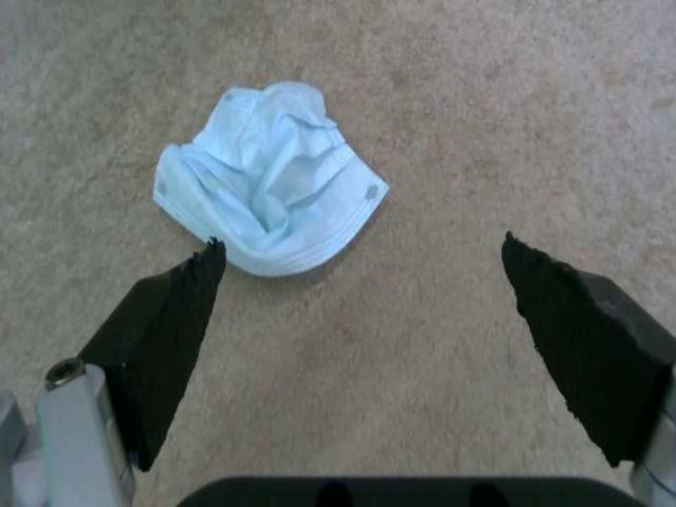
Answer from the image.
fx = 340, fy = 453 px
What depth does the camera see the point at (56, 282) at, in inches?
8.0 in
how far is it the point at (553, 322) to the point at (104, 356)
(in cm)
11.5 cm
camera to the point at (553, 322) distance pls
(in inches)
3.9 in
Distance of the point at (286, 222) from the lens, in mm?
189 mm
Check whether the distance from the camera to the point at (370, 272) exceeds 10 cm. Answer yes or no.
Yes
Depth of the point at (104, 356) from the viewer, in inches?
2.8 in
